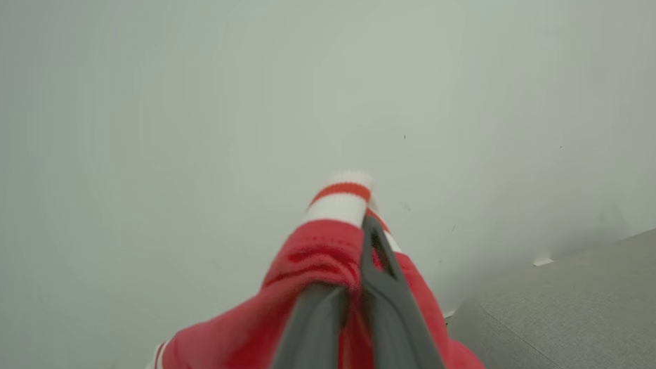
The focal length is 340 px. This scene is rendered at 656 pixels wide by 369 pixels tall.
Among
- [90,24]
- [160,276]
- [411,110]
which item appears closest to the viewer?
[90,24]

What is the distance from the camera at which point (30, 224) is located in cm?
52.0

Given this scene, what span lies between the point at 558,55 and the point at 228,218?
880 mm

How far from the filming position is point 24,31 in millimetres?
463

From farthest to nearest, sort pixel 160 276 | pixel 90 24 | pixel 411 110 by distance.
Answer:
pixel 411 110 → pixel 160 276 → pixel 90 24

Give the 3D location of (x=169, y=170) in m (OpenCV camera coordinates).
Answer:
(-0.260, -0.023, 0.577)

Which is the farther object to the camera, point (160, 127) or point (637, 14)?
point (637, 14)

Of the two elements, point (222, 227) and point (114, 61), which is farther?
point (222, 227)

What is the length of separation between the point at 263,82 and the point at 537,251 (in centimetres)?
96.3

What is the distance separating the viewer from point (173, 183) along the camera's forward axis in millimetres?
585

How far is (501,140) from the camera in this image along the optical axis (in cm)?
84.1

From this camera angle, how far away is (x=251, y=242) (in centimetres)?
66.3

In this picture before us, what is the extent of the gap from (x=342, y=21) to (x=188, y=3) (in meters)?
0.253

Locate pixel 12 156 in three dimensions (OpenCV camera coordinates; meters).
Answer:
(-0.448, -0.040, 0.493)

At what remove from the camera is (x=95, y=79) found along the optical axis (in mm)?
508

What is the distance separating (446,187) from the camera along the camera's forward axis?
815 mm

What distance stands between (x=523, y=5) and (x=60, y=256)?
103.4 cm

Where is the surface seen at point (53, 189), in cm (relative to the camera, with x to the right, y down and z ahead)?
(-41.1, 0.7, 52.2)

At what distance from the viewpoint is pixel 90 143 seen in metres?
0.526

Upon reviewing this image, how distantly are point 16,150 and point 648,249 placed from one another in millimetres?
1230

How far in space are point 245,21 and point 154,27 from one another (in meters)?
0.135

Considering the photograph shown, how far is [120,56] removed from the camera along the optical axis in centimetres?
51.2
